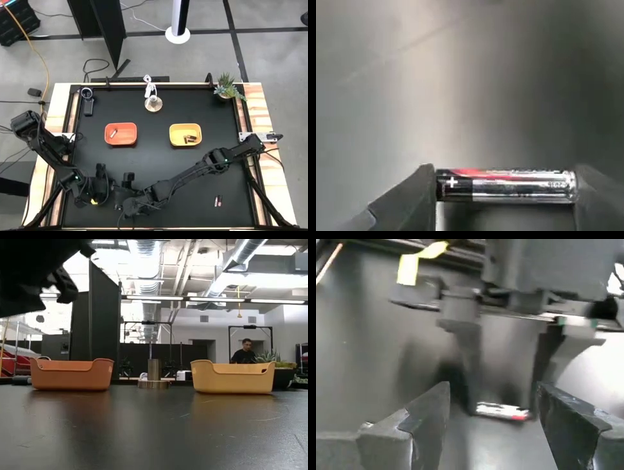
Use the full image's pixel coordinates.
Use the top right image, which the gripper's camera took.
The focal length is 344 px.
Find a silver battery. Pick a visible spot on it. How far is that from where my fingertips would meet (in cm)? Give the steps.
Where the fingertips would meet: at (504, 184), depth ≈ 11.0 cm
Silver battery: at (505, 186), depth ≈ 10.5 cm
Ahead = object depth − fingertip depth = 10.5 − 11.0 = -0.5 cm
Right of the fingertips ≈ 0.0 cm
Down from the fingertips ≈ 0.0 cm
Straight-line distance = √(ahead² + right² + down²) = √((-0.5)² + 0.0² + 0.0²) = 0.5 cm
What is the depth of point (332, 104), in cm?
15.2
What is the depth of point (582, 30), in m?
0.147
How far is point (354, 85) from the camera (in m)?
0.155
